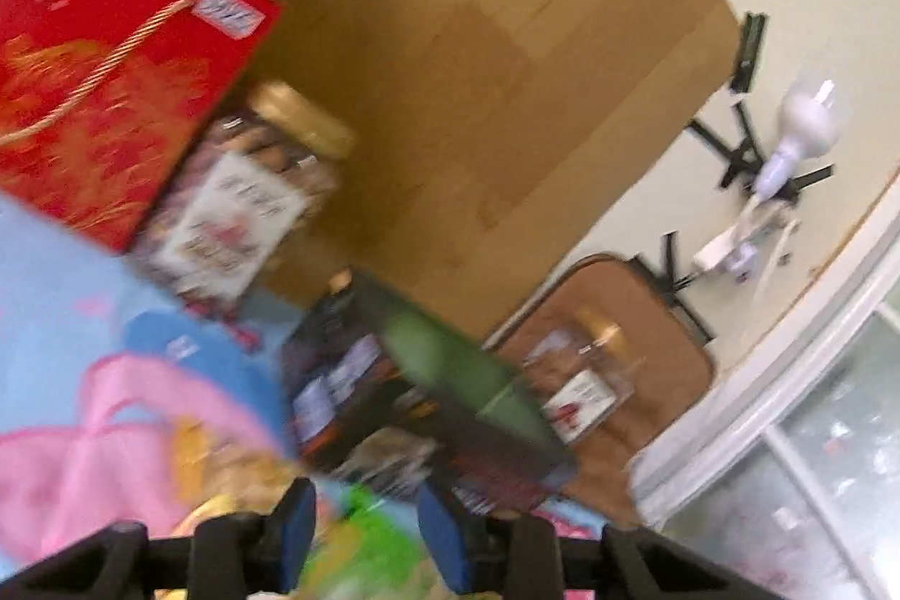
Set the gripper width for the black snack box at (368, 363): how wide is it?
A: 11 centimetres B: 22 centimetres
B: 22 centimetres
Please report the distance between the lens and the red gift box at (81, 47).
A: 23 centimetres B: 11 centimetres
A: 23 centimetres
What's the distance to the black snack box at (368, 363) from the camera position?
A: 52 centimetres B: 28 centimetres
B: 28 centimetres
